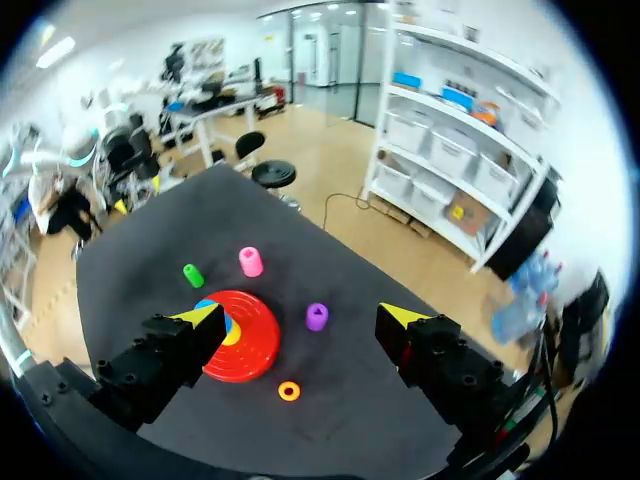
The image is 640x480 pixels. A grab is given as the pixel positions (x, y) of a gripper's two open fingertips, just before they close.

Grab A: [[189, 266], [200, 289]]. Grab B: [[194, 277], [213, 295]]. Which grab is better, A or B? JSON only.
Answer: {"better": "A", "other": "finger_hits_object"}

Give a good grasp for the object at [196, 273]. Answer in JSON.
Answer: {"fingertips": [[186, 284], [203, 270]]}

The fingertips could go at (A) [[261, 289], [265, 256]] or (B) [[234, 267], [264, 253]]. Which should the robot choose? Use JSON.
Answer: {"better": "B", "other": "slips"}

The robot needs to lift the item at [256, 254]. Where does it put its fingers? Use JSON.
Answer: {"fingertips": [[237, 268], [265, 259]]}

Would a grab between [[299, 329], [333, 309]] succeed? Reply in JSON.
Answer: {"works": true}

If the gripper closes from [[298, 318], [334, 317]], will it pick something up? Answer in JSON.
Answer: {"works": true}

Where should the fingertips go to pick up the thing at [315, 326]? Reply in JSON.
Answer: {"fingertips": [[301, 316], [332, 322]]}

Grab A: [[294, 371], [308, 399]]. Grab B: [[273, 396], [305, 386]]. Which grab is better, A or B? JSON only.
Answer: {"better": "B", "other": "slips"}

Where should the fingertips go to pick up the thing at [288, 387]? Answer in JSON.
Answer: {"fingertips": [[281, 377], [296, 405]]}

